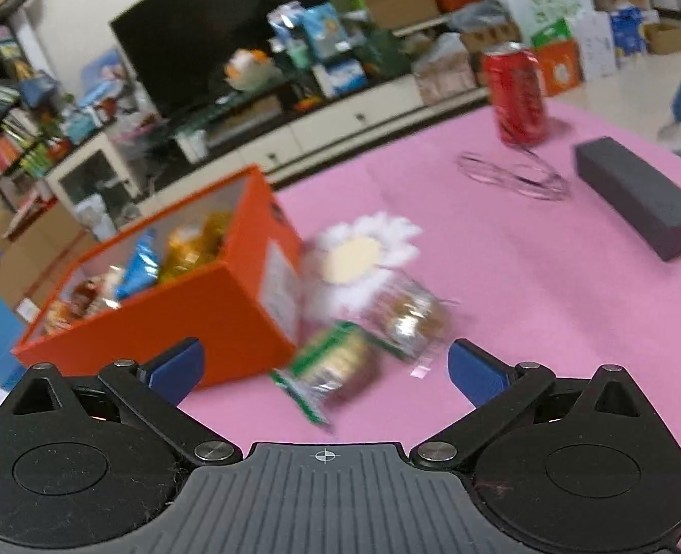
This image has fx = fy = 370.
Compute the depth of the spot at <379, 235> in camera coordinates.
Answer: 37.0 cm
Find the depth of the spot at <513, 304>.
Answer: 24.4 cm
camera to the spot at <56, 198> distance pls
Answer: 156.6 cm
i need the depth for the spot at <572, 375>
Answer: 18.6 cm
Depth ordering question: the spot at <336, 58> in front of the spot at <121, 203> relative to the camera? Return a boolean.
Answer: true
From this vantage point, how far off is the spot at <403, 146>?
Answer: 50.8 cm
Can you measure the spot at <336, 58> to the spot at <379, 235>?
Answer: 136.2 cm
